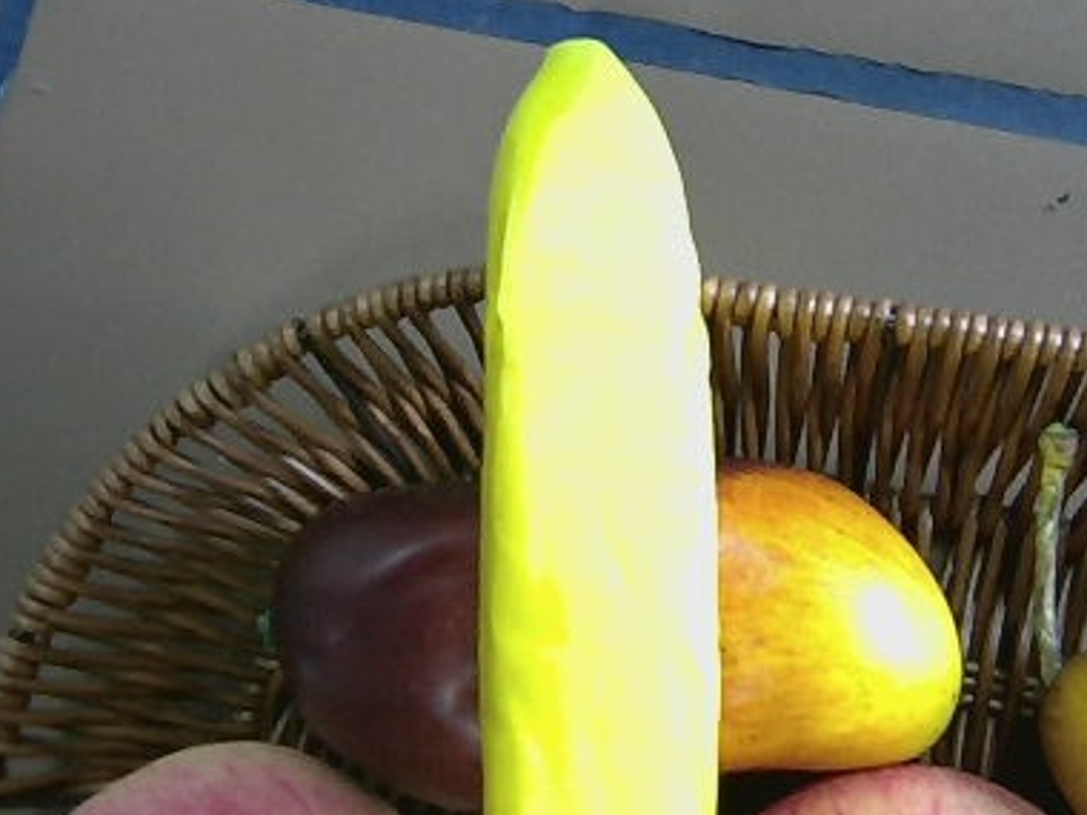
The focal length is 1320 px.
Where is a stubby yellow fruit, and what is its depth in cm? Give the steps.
Pixel: (842, 639)
Edge pixels: (838, 485), (843, 769)
Size in pixels = √((843 - 838)² + (769 - 485)²) = 284 px
Real size ≈ 4.7 cm
Distance = focal length × real size / size in pixels = 1320 × 4.7 / 284 = 21.8 cm
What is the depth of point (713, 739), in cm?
18.8
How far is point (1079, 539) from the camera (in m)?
0.253
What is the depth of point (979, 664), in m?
0.256
